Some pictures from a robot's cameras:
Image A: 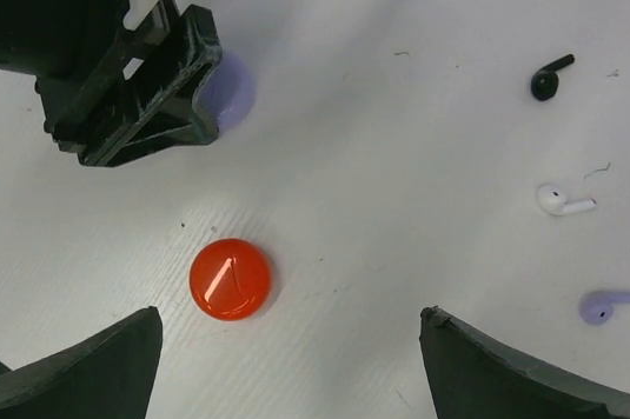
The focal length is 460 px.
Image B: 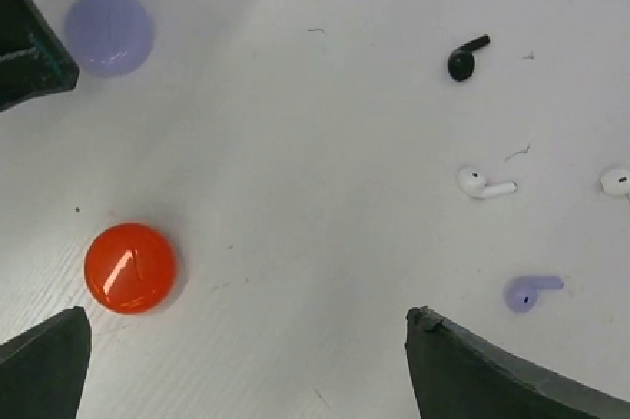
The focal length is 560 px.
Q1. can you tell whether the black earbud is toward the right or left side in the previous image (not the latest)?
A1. right

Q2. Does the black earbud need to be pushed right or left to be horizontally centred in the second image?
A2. left

